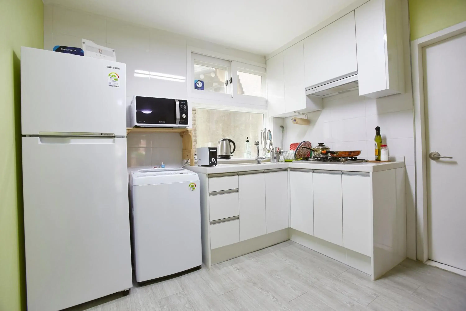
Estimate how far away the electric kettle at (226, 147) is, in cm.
276.0
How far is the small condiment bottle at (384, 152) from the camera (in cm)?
211.3
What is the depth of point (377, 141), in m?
2.180
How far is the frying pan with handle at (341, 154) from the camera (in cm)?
224.8
